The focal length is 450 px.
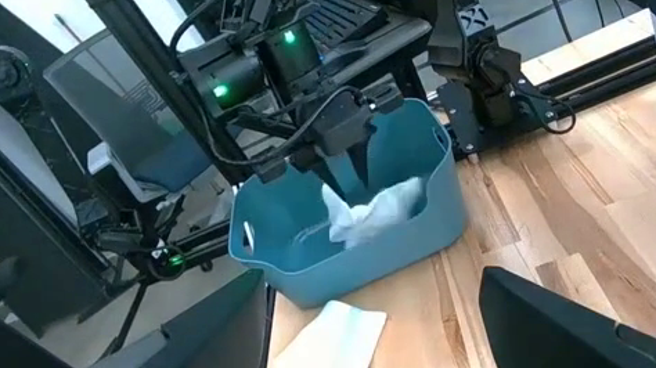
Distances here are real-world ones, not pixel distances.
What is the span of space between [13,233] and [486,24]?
2609 millimetres

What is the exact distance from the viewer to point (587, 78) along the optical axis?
607mm

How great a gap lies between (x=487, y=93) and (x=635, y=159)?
18.8 cm

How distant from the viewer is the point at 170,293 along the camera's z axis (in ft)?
7.370

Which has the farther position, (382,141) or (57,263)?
(57,263)

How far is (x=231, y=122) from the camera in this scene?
1.947 feet

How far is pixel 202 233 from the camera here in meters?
0.790

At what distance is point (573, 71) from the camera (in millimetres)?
626

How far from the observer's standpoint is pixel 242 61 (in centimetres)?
42.9

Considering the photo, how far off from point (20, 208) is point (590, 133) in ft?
8.417

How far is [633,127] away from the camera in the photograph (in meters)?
0.515

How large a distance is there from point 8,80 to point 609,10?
2574 mm

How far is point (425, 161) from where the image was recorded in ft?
1.940

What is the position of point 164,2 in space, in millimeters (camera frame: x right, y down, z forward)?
(-1160, -1287, 3249)

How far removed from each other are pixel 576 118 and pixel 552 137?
0.139 ft

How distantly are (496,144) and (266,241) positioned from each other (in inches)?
13.05

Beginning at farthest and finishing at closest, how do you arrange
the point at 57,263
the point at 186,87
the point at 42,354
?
the point at 57,263 > the point at 42,354 > the point at 186,87

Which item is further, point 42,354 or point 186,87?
point 42,354

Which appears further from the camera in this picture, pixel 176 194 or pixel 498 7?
pixel 498 7

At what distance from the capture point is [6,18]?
8.177 ft

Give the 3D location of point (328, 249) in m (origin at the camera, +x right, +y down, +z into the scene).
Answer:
(0.002, 0.091, 0.611)

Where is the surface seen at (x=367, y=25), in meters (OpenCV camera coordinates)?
(0.086, -0.338, 0.971)

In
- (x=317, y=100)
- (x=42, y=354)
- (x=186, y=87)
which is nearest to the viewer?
(x=317, y=100)
